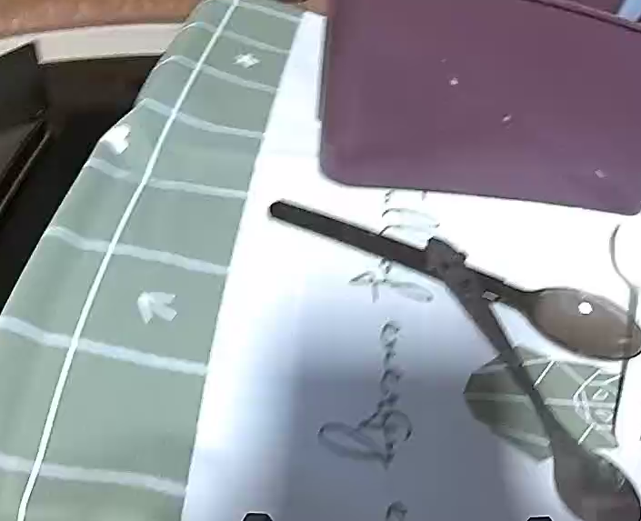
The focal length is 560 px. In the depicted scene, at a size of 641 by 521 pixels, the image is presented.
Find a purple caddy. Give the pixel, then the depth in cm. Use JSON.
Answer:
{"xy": [512, 93], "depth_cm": 22.7}

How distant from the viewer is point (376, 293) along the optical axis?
0.221 m

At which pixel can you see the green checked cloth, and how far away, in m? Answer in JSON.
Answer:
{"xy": [75, 311], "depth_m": 0.192}

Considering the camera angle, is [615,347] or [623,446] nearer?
[623,446]

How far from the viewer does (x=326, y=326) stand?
8.18 inches

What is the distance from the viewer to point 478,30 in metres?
0.208

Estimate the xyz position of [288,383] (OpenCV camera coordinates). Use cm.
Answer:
(-1.1, 4.2, 18.9)

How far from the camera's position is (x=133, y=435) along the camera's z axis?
165mm

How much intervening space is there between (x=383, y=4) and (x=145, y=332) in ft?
0.494

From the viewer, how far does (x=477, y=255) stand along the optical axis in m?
0.241

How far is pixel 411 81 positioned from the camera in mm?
225

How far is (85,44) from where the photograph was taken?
37.8cm

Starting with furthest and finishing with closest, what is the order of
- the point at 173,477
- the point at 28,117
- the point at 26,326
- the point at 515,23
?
the point at 28,117, the point at 515,23, the point at 26,326, the point at 173,477

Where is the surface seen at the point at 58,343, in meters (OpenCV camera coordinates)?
(-0.093, 0.025, 0.181)

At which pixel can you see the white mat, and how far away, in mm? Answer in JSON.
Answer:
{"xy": [357, 493], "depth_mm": 161}

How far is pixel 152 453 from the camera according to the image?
0.531 feet

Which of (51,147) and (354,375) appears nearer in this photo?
(354,375)

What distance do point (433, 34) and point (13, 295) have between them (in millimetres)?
187

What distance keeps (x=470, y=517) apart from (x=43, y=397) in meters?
0.145

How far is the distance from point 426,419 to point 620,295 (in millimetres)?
122
